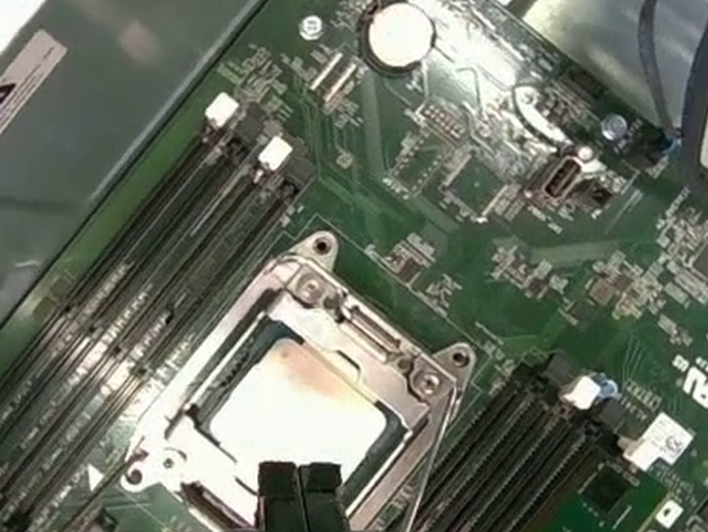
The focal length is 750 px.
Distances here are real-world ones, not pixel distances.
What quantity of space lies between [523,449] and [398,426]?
3.9 cm

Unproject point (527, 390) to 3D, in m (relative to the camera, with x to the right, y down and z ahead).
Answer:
(0.052, 0.038, 0.241)

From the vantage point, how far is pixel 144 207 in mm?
228

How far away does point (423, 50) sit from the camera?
0.766 feet

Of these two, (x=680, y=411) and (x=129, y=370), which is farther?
(x=680, y=411)

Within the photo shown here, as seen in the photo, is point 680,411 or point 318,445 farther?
point 680,411

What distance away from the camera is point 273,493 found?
139 mm

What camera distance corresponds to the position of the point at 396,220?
24.1 cm

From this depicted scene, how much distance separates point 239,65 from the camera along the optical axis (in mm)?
233

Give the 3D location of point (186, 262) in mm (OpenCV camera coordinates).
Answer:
(-52, -1, 232)

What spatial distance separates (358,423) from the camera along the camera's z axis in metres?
0.235

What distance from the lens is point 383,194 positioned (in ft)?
0.787

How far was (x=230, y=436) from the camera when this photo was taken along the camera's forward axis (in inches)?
9.08

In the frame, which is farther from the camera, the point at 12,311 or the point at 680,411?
the point at 680,411

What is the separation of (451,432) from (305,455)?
4.7 cm

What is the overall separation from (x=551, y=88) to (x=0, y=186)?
0.171 m

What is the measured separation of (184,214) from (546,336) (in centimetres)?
12.0

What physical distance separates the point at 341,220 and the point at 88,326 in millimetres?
87

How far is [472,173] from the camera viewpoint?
0.243 metres

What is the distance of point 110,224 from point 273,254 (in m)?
0.053

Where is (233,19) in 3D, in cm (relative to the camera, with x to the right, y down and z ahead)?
(-3.7, -7.6, 22.5)
